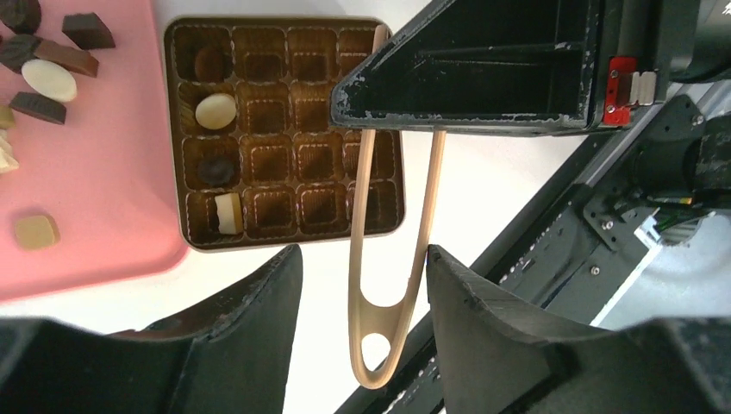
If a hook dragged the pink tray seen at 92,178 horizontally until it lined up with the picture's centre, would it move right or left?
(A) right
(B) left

A

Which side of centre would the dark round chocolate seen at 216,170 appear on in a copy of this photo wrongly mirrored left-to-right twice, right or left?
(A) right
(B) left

B

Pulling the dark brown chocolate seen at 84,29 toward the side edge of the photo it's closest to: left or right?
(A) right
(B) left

B

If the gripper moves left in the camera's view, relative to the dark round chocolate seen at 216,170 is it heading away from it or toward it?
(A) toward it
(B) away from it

A

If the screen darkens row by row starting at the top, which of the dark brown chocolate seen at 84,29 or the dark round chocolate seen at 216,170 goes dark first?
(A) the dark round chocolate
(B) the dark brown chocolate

B

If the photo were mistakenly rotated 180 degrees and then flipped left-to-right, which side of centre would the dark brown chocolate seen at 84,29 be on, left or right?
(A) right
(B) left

B

